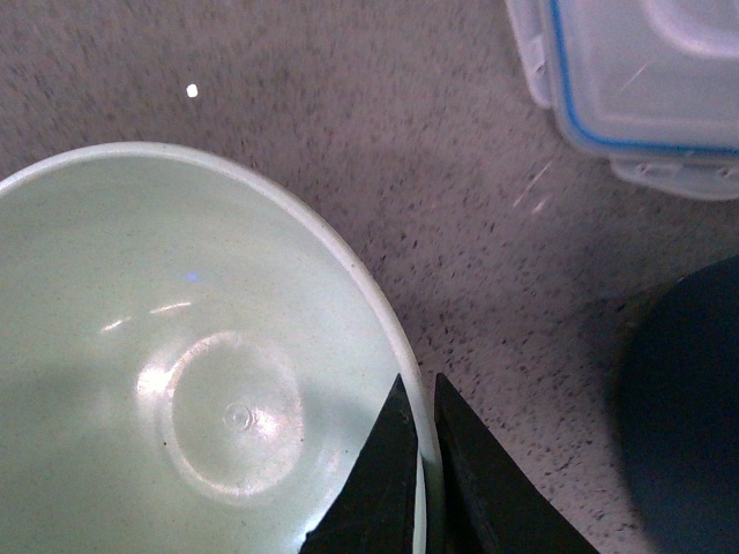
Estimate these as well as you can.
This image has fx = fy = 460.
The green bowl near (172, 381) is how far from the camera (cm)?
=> 14.8 cm
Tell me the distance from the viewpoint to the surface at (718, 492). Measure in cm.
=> 13.2 cm
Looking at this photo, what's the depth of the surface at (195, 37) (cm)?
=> 20.7 cm
